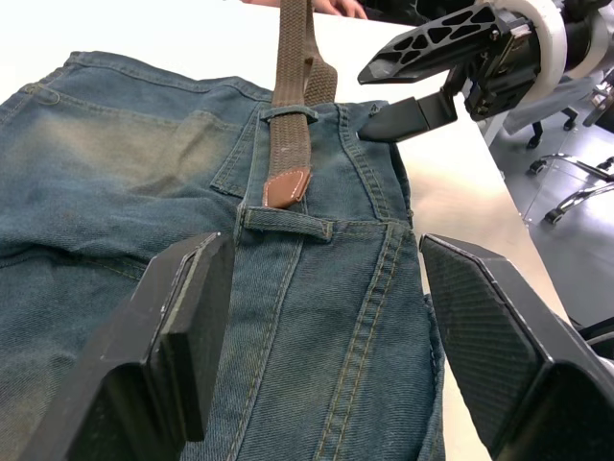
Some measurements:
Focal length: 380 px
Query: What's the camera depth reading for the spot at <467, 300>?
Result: about 7.5 cm
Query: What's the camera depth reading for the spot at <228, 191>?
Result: about 27.6 cm
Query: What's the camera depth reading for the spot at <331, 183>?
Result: about 28.0 cm
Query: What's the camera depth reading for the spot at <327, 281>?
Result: about 22.8 cm
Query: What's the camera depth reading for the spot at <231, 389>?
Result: about 18.4 cm
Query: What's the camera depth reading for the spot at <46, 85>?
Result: about 32.2 cm
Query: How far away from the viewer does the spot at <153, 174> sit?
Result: about 28.6 cm
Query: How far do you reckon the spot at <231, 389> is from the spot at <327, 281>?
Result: about 8.1 cm
